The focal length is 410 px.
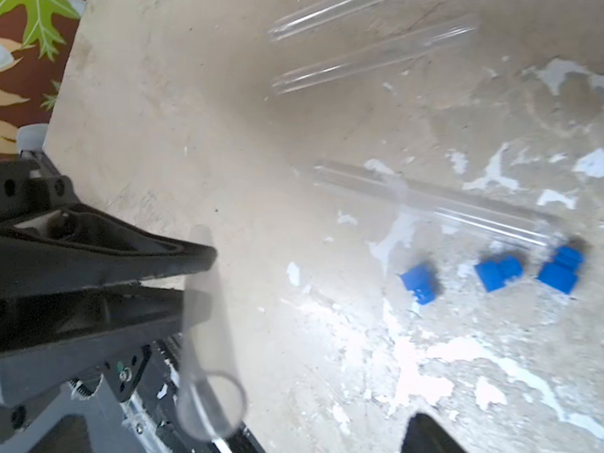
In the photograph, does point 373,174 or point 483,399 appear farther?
point 373,174

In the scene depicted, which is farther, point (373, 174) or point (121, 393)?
point (121, 393)

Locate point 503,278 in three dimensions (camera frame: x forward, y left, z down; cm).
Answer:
(24.2, -10.6, 2.5)

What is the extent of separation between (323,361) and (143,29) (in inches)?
14.76

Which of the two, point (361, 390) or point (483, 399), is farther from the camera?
point (361, 390)

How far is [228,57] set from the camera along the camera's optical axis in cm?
36.6

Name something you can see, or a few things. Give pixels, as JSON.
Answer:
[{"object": "test tube", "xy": [212, 403]}]

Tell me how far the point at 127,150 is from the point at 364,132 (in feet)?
0.938

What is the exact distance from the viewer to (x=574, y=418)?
23.8 cm

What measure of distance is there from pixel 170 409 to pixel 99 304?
0.949ft

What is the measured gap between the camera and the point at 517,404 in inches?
9.87

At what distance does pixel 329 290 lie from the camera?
0.310 meters

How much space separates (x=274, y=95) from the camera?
33.8 cm

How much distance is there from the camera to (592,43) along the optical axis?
23.3 cm

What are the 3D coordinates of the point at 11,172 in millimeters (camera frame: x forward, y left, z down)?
(155, 121, -21)

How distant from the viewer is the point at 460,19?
265mm

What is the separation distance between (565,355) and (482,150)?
0.110 m

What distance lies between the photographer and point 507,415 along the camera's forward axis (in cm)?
25.3
